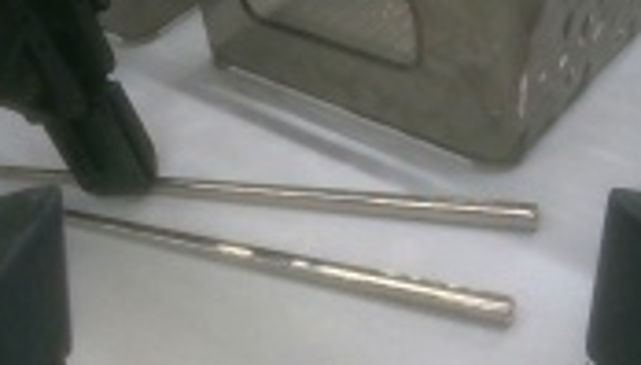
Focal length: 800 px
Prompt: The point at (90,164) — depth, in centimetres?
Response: 27.9 centimetres.

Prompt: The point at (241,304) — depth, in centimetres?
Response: 25.1 centimetres.

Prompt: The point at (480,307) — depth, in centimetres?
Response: 23.9 centimetres.

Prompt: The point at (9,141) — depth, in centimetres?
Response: 33.0 centimetres.

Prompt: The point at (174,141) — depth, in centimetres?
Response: 31.7 centimetres.

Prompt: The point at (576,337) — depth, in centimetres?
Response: 23.1 centimetres.

